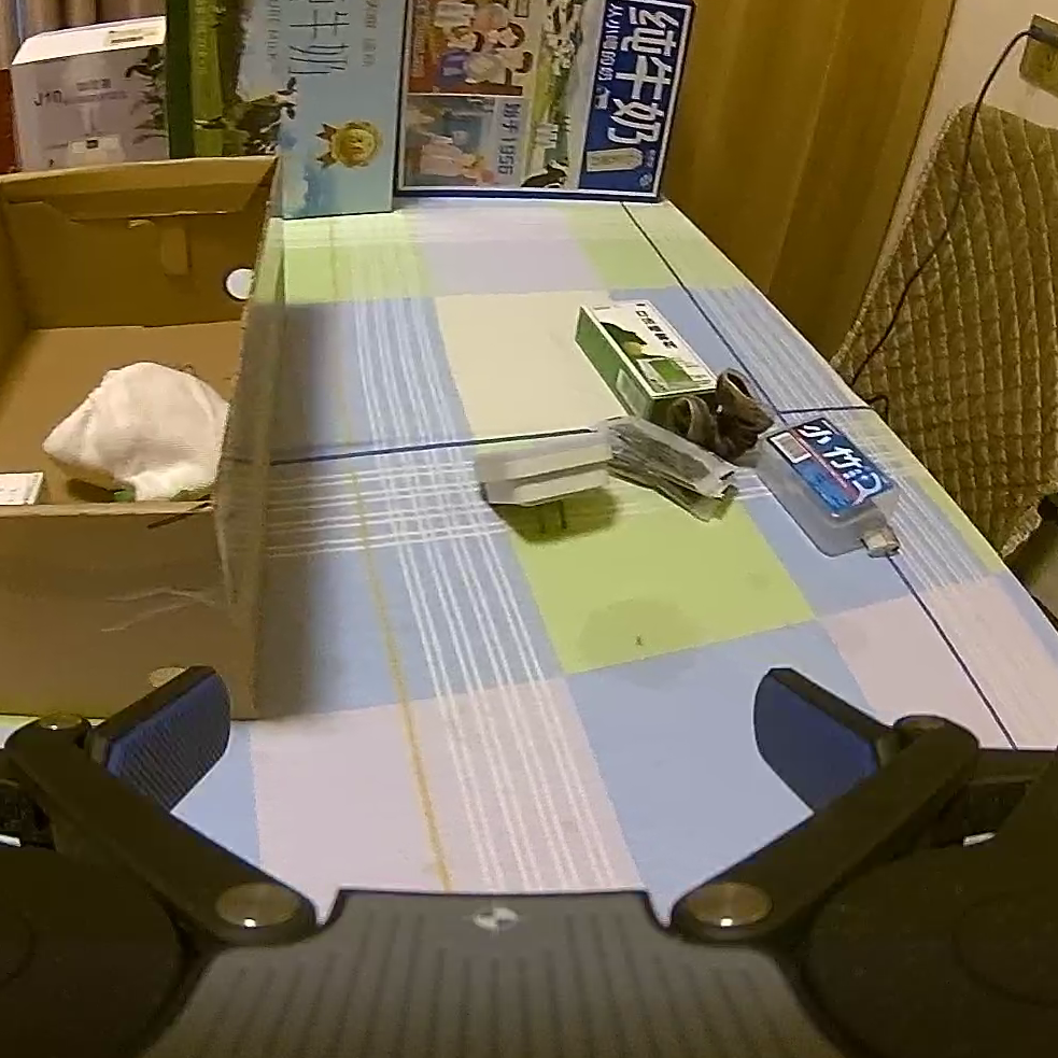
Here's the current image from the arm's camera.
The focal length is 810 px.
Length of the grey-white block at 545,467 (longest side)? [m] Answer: 0.072
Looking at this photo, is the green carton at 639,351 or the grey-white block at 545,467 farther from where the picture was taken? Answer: green carton
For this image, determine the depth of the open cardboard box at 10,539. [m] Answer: 0.239
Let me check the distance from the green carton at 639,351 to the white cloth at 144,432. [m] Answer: 0.319
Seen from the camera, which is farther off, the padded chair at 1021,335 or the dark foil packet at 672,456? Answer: padded chair
